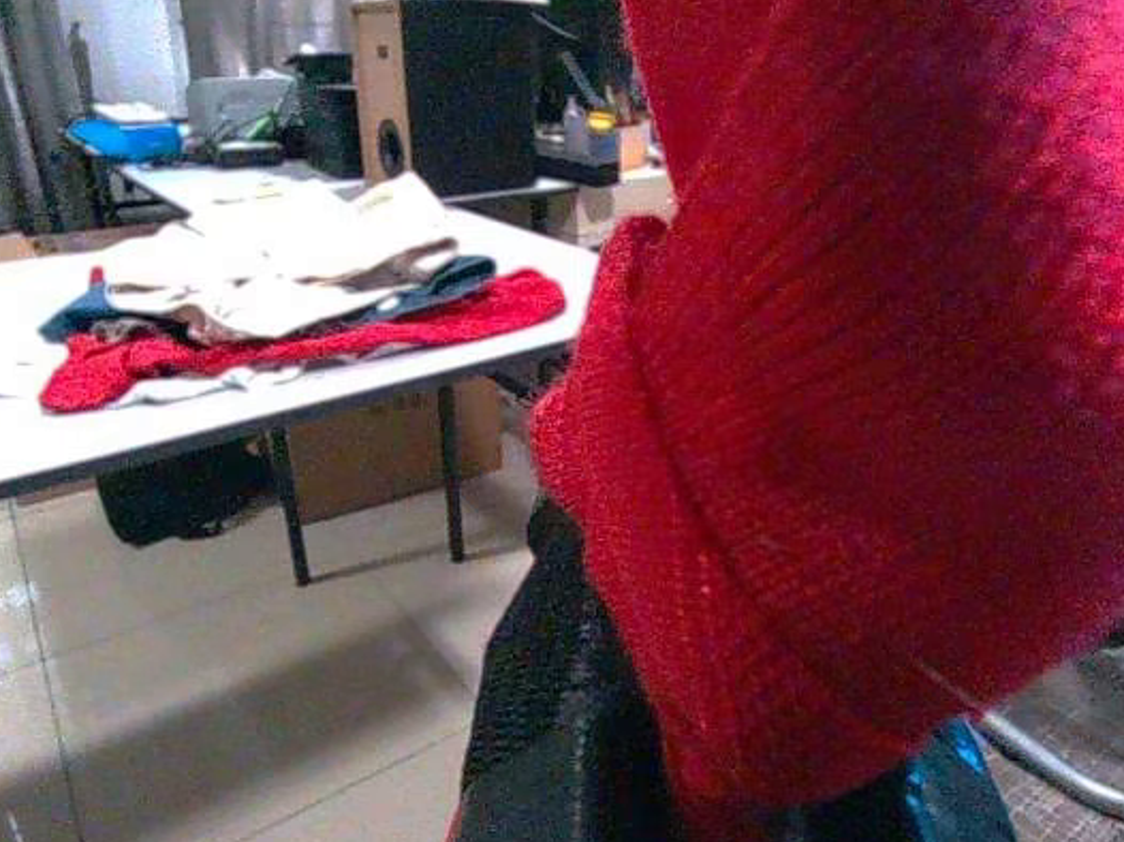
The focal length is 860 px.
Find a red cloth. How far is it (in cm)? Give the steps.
Position in the image: (97, 372)
Edges: (53, 377), (562, 302)
Span in the image = sqrt((562 - 53)**2 + (377 - 302)**2) = 514 px
True span ~ 48.6 cm
Depth = focal length * true span / span in the image = 860 * 48.6 / 514 = 81.3 cm
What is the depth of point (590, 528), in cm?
6.1
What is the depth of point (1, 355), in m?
0.82
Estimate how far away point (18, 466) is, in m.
0.64
